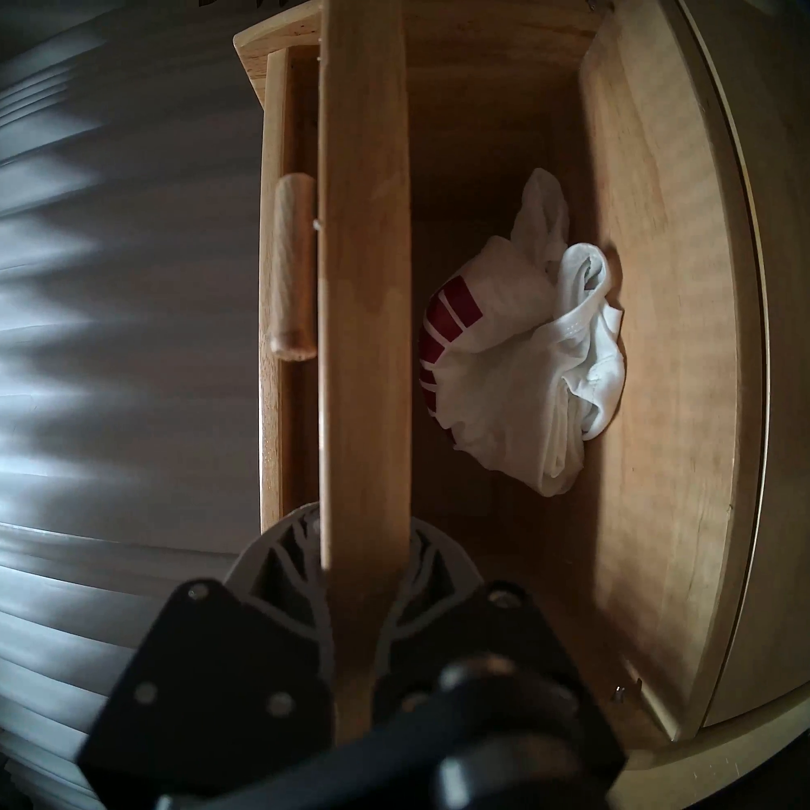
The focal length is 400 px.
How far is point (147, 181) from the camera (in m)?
1.06
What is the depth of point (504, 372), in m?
0.28
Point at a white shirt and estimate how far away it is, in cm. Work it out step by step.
Pixel: (525, 368)
Edges: (465, 452), (588, 244)
Apparent size = √((588 - 465)² + (452 - 244)²) = 242 px
Actual size ≈ 16.3 cm
Depth = focal length · actual size / apparent size = 400 · 16.3 / 242 = 26.9 cm
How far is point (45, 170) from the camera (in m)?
1.11
